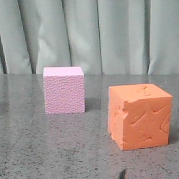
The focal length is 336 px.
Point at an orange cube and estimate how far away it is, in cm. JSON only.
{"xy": [141, 116], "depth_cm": 38.2}
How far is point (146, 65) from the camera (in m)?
0.757
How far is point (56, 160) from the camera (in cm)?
37.2
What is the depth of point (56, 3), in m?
0.706
